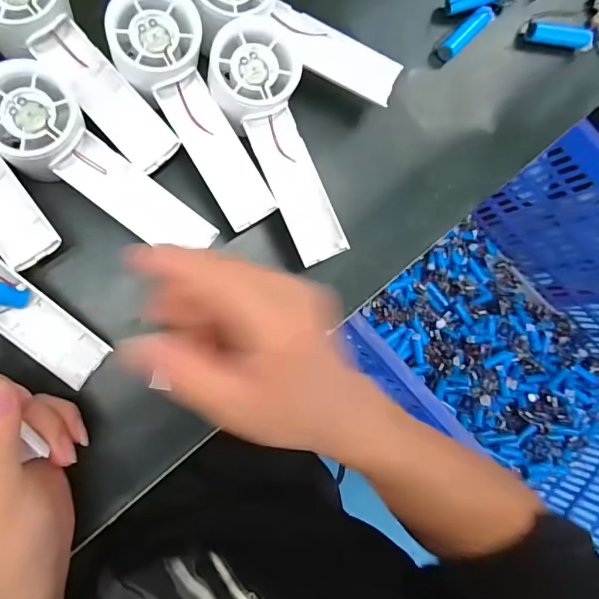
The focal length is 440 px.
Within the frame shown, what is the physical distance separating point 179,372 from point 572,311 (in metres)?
0.880

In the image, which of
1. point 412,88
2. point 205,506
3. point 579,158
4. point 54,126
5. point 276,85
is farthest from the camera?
point 579,158

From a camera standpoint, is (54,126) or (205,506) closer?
(54,126)

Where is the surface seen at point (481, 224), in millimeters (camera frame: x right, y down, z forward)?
(322, -142, 855)

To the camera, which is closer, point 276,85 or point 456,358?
point 276,85

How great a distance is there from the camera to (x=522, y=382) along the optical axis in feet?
2.804

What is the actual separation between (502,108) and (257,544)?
43.7cm

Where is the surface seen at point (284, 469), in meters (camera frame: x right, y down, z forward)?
(-0.020, 0.163, 0.441)

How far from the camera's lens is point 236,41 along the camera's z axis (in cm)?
26.1

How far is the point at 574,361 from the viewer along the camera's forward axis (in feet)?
2.897

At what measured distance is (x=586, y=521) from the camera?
0.787 m

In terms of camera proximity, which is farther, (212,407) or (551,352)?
(551,352)

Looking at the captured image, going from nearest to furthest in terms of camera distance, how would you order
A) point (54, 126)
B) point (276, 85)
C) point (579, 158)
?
point (54, 126)
point (276, 85)
point (579, 158)

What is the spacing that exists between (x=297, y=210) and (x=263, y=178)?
0.031m

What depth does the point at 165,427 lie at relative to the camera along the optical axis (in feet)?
0.973

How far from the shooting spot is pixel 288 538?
42.7 centimetres

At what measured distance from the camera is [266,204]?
0.285 metres

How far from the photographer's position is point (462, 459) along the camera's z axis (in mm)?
309

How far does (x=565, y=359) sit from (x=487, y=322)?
16.4 cm

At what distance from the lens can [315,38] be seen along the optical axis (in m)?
0.279

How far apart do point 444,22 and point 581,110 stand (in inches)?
5.27

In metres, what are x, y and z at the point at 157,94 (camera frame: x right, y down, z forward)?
(-0.092, -0.133, 0.261)

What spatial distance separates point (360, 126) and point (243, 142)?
12.0 centimetres
